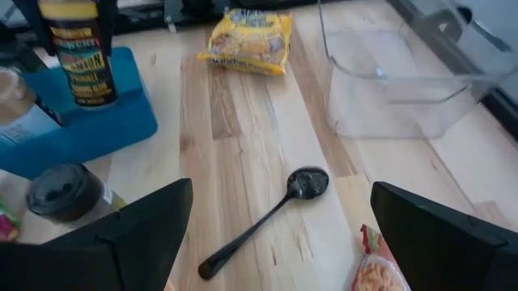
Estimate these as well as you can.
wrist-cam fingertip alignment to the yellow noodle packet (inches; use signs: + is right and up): (-1.0, 2.6)
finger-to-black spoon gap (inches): 7.5
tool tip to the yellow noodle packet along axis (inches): 12.7
